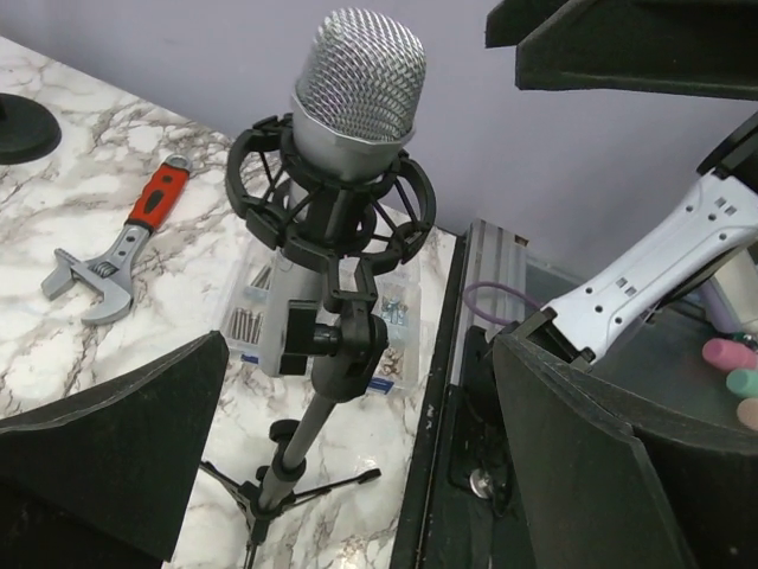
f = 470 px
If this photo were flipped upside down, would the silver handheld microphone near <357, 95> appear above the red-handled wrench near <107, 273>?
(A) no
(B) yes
(A)
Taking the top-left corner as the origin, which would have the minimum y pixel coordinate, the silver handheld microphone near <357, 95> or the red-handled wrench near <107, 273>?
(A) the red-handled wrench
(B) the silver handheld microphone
(B)
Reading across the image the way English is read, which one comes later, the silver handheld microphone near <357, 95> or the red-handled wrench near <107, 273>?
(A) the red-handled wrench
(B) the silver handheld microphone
(B)
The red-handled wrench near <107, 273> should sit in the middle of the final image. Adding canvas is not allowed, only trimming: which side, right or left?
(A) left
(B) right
(B)
